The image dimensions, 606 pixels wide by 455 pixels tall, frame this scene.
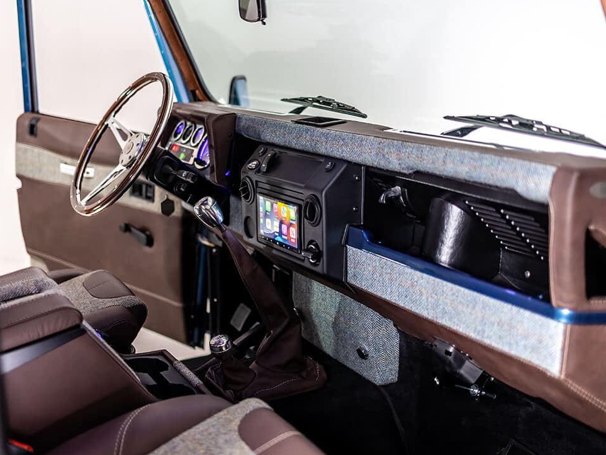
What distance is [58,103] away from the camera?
3.43 m

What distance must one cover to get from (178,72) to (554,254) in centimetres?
225

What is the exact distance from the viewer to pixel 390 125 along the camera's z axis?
88.5 inches

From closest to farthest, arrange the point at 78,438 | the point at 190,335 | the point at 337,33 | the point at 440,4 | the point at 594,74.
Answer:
the point at 78,438 < the point at 594,74 < the point at 440,4 < the point at 337,33 < the point at 190,335

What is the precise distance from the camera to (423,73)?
2.06 metres

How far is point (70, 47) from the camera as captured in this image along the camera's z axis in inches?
134

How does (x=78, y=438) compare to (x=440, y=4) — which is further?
(x=440, y=4)

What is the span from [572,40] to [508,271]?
1.88 ft

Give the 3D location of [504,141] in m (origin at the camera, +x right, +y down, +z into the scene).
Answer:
(0.55, -0.23, 1.81)

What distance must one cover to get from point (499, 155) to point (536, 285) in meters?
0.40

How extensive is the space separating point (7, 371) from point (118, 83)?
8.31ft

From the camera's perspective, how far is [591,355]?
4.16 feet

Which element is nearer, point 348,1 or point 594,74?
point 594,74

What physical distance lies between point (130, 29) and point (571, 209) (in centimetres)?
264

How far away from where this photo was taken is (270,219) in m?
2.12

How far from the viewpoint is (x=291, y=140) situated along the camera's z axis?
2.03m

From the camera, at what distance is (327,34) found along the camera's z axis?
241 centimetres

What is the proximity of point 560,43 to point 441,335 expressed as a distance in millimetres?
777

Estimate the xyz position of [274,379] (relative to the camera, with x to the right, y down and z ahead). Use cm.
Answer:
(-10, 53, 232)

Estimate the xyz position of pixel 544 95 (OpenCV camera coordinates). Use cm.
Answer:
(62, -34, 171)

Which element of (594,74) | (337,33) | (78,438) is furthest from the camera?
(337,33)

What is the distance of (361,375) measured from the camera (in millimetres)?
2326

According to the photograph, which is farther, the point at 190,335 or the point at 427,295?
the point at 190,335
